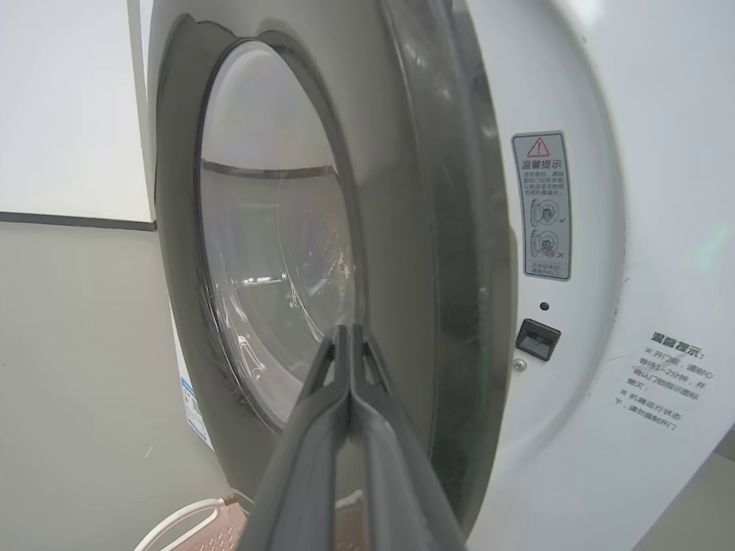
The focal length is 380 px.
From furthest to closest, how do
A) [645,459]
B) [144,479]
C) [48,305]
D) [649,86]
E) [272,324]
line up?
[48,305], [144,479], [272,324], [645,459], [649,86]

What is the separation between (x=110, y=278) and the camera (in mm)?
1142

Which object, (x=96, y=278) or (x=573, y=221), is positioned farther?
(x=96, y=278)

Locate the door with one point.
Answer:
(451,252)

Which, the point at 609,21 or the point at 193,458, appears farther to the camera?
the point at 193,458

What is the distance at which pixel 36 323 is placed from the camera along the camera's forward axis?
88.6cm

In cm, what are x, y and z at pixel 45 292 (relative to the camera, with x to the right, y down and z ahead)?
(-96.0, 5.2, 101.7)

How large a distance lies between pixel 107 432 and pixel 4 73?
120.3 centimetres

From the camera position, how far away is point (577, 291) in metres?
0.22

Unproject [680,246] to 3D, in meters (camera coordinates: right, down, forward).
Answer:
(0.140, -0.013, 0.176)

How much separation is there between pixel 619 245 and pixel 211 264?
38.6cm

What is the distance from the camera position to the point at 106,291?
1072 mm

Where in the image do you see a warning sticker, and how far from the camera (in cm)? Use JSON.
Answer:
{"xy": [543, 205], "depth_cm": 22.3}

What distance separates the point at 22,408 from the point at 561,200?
3.122 feet

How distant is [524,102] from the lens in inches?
8.39

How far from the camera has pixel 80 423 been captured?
659mm

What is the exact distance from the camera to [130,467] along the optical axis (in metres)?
0.60

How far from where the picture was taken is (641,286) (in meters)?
0.19

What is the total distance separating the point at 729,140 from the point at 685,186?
2.2cm
